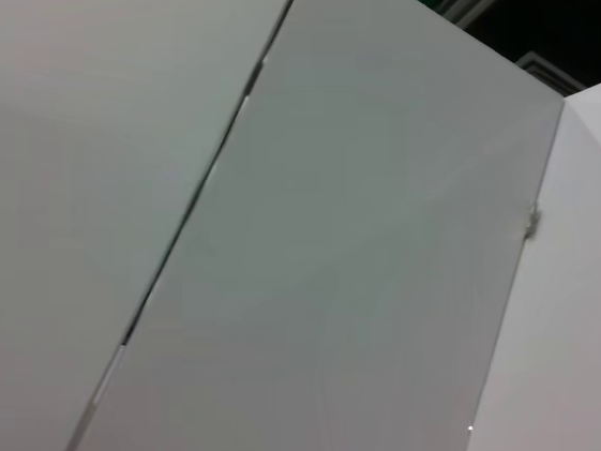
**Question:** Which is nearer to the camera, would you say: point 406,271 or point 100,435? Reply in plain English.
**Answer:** That would be point 100,435.

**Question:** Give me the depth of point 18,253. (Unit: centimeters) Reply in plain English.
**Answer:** Somewhere near 62.9 cm.

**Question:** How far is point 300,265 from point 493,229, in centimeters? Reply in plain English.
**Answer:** Approximately 27.0 cm.

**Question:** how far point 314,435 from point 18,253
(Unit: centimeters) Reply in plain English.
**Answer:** That's roughly 35.5 cm.

